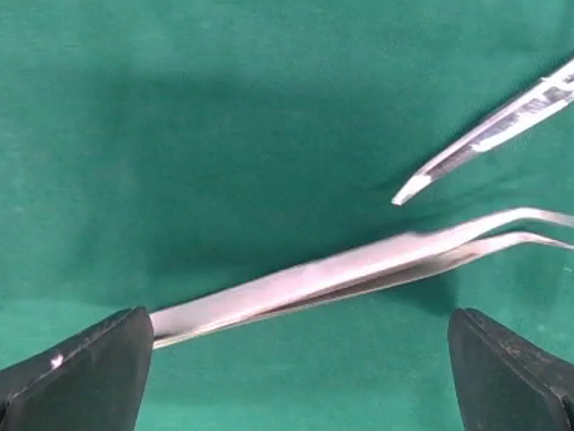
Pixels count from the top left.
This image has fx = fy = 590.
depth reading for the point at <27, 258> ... 15.3 cm.
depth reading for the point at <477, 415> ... 12.2 cm.
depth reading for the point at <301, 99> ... 12.9 cm.
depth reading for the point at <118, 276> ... 15.3 cm.
